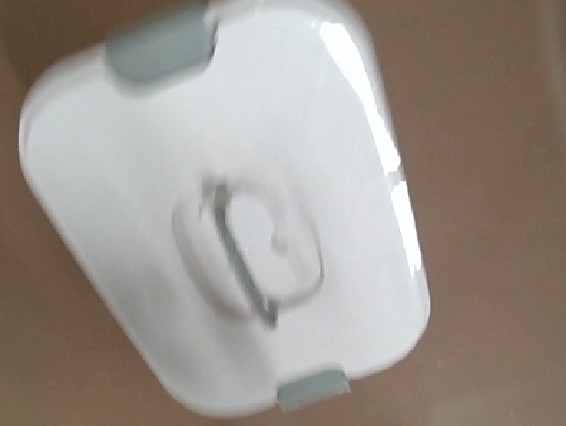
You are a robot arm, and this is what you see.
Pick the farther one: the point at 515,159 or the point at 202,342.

The point at 515,159

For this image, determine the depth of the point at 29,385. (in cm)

63.7 cm

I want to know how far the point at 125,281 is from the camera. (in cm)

40.5 cm

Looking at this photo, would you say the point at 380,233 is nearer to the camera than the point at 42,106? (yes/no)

No

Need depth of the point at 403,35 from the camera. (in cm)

50.4 cm

